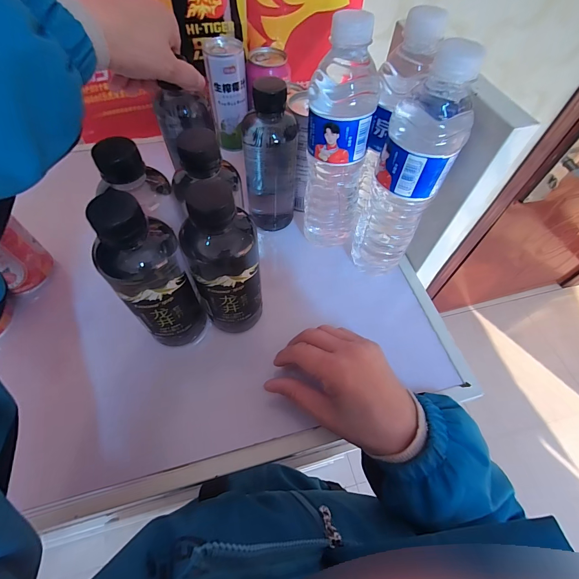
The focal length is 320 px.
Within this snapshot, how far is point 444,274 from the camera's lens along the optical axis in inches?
50.55

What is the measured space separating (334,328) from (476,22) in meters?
0.605

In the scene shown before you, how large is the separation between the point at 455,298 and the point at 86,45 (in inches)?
73.85

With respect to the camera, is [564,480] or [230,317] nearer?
[230,317]

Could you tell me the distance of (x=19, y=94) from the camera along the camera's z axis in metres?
0.168

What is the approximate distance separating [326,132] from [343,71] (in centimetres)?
4.6

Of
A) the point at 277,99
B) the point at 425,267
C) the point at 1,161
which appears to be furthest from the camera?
the point at 425,267

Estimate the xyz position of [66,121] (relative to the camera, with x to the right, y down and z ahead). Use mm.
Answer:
(-142, -107, 201)

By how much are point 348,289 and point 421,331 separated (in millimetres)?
96

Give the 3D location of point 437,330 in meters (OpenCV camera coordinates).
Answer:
(0.161, 0.044, 0.345)

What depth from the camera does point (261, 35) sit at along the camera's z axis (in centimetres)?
46.8

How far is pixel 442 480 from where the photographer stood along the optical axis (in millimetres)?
241

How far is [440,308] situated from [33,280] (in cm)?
187.1

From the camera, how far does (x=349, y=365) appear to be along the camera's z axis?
9.43 inches

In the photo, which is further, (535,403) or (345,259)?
(535,403)

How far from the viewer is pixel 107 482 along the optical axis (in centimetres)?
25.5

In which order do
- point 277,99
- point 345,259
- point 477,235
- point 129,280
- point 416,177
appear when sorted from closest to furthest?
point 129,280 < point 416,177 < point 277,99 < point 345,259 < point 477,235

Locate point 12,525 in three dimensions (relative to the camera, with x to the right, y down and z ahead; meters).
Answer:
(-0.133, 0.113, 0.152)

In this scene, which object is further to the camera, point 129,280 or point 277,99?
point 277,99

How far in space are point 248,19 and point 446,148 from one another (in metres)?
0.385

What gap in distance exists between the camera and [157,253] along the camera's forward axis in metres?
0.235

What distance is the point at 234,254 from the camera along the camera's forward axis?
0.242 meters

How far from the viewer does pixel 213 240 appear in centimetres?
23.6
